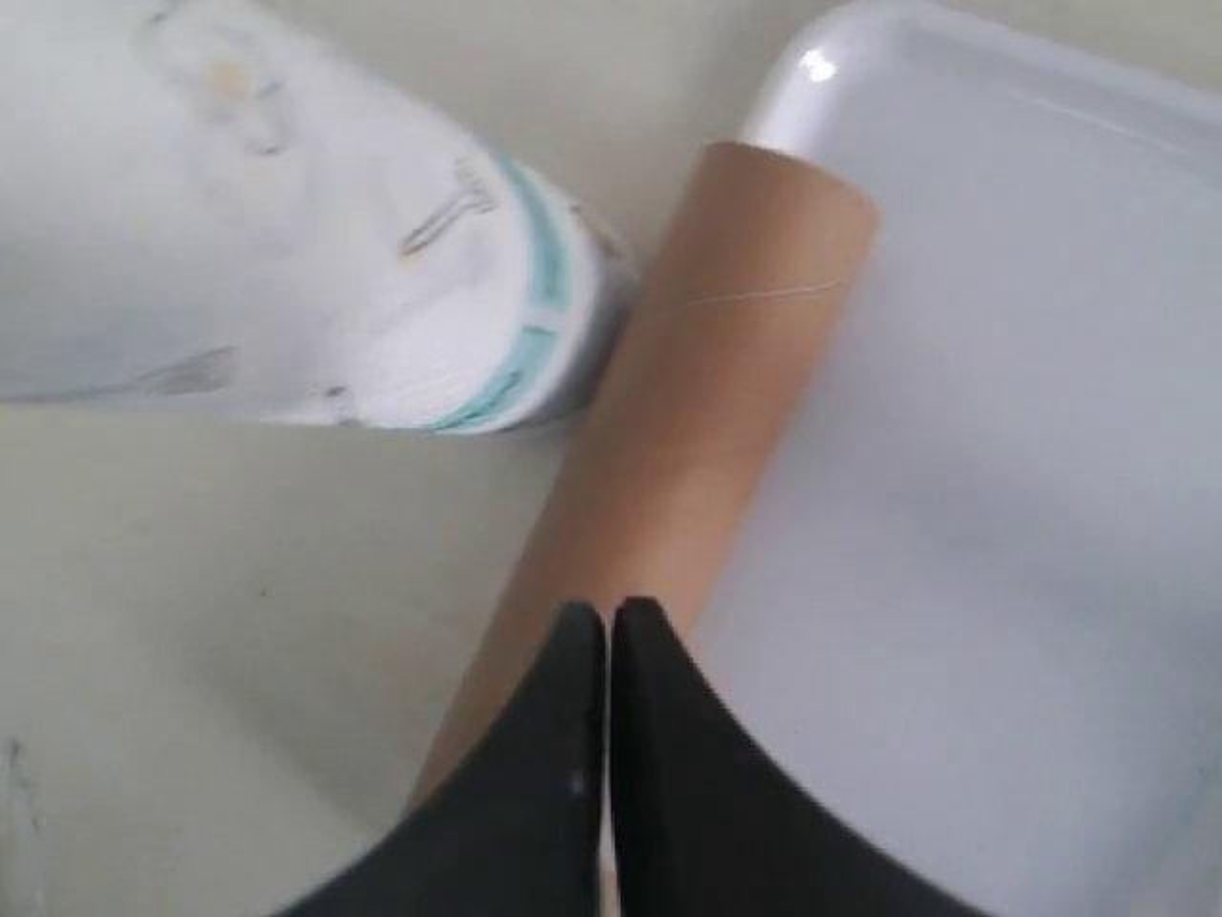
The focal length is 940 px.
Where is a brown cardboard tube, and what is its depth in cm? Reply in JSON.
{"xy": [770, 237], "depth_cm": 23.1}
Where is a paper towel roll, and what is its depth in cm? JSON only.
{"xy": [249, 230], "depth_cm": 14.4}
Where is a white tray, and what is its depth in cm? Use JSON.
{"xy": [961, 625], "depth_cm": 25.3}
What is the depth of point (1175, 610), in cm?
23.6
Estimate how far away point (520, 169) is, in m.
0.245
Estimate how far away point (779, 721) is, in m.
0.268
